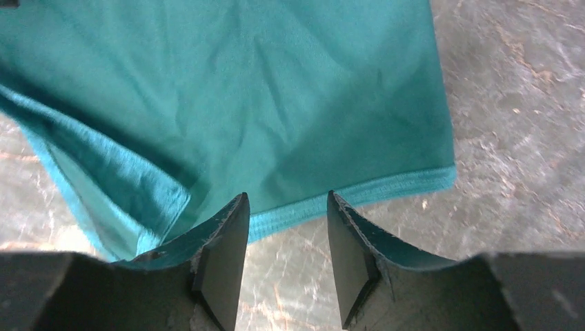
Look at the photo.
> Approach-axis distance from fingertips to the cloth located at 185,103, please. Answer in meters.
Close to 0.051 m.
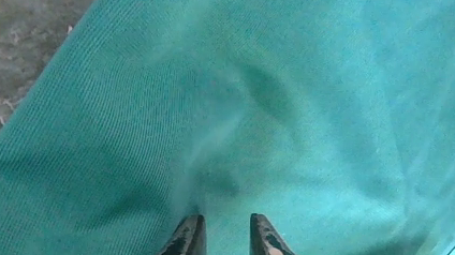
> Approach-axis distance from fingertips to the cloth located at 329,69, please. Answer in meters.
Close to 0.038 m.
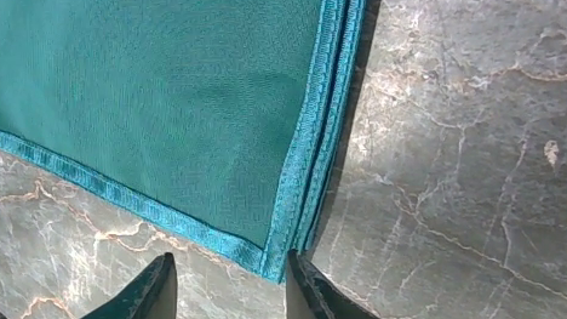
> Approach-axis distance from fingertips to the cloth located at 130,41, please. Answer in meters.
Close to 0.092 m.
